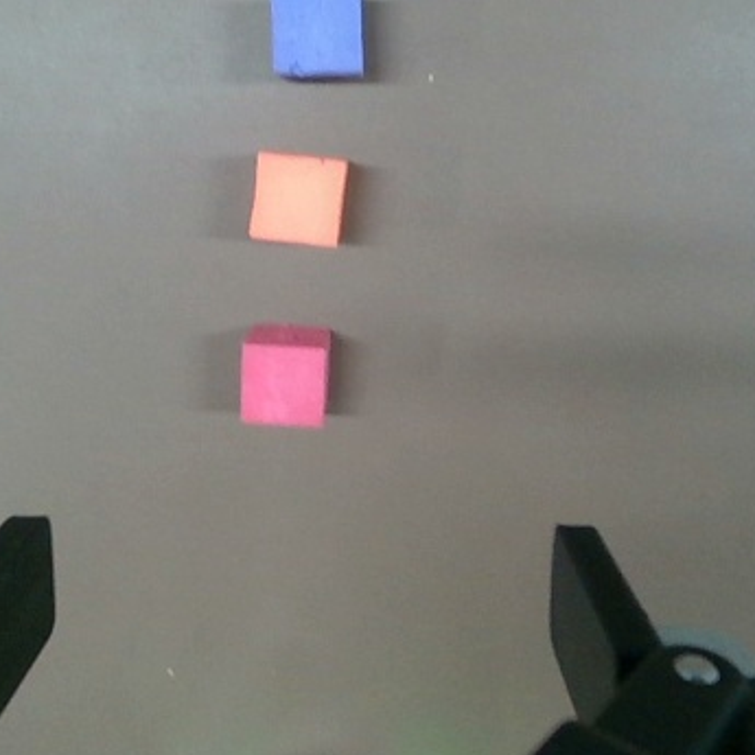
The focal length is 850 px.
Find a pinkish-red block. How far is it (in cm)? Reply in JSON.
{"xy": [285, 357], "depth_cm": 60.9}
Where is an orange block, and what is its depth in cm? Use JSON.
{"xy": [298, 198], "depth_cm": 59.6}
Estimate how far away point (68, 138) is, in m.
0.646
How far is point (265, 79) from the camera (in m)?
0.637
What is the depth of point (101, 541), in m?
0.694
